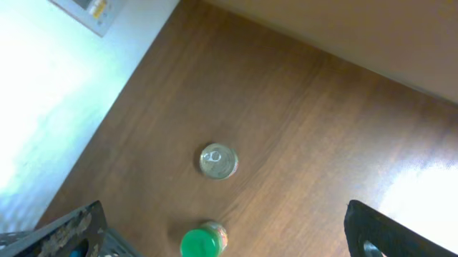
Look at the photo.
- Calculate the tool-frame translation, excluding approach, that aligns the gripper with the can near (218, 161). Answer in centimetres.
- It's 2 cm left and 19 cm down in the gripper's frame.
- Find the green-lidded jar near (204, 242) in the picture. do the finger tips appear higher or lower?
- The finger tips are higher in the picture.
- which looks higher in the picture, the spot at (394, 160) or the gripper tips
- In the picture, the spot at (394, 160) appears higher than the gripper tips.
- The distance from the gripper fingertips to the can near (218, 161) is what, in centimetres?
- Looks like 38 cm.
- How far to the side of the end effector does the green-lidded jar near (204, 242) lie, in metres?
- My estimate is 0.04 m left.
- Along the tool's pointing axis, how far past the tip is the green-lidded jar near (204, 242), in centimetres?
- Roughly 21 cm ahead of the tips.
